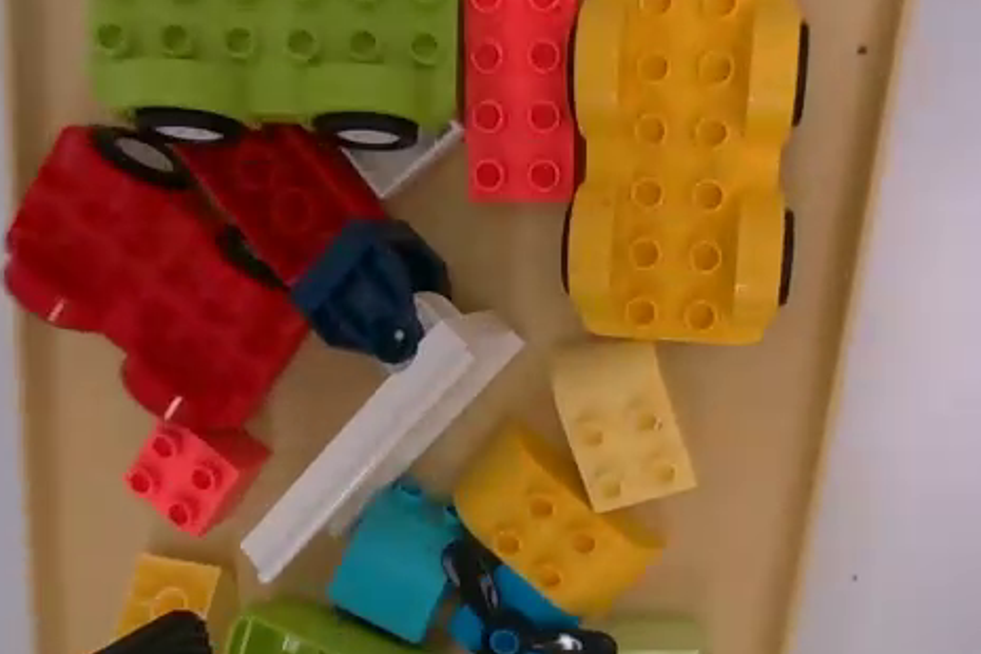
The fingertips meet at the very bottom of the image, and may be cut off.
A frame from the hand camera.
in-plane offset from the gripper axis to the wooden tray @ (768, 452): Right: 5 cm, down: 7 cm.
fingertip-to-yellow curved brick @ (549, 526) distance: 15 cm.
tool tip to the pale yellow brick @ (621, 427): 14 cm.
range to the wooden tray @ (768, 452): 25 cm.
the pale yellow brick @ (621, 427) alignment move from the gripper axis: Right: 1 cm, down: 5 cm.
